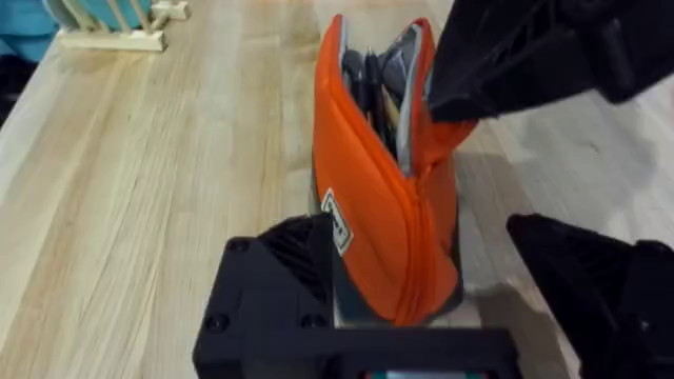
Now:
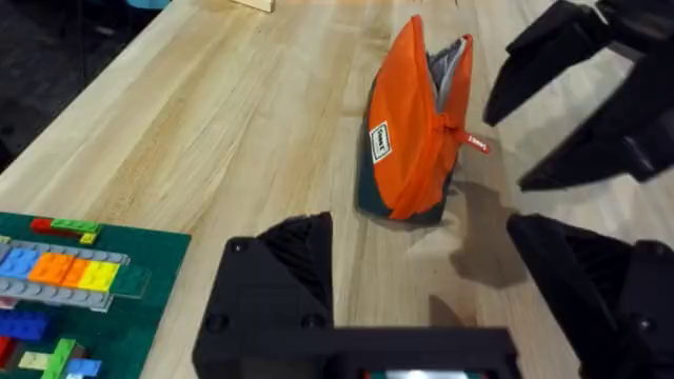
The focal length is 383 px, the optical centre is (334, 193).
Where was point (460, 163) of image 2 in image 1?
[461, 195]
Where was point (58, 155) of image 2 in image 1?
out of view
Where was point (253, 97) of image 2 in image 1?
[165, 183]
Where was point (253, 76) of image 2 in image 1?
[159, 151]
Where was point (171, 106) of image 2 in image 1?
[55, 237]
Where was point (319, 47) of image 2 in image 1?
[236, 81]
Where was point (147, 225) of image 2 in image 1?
out of view
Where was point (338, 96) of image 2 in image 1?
[276, 144]
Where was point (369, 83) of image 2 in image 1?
[310, 113]
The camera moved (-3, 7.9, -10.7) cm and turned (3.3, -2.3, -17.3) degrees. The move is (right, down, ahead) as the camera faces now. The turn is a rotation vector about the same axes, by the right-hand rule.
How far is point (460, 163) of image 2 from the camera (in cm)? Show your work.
In image 1: (461, 195)
Lens distortion: small
With the camera's turn undone = (461, 195) rotated by (-3.3, 2.3, 17.3) degrees = (469, 258)
Shift in y = 258 − 163 = 95 px
Pixels from centre = 258 − 193 = 65 px
Depth = (focal length × move down − pixels from centre × move ahead) / shift = (383 × 7.9 − 65 × (-10.7)) / 95 = (3025.7 − (-695.5)) / 95 = 3721.2 / 95 = 39.2 cm
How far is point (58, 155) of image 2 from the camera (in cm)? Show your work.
In image 1: out of view, so can't triangulate
Depth by eye ≈ 34.6 cm
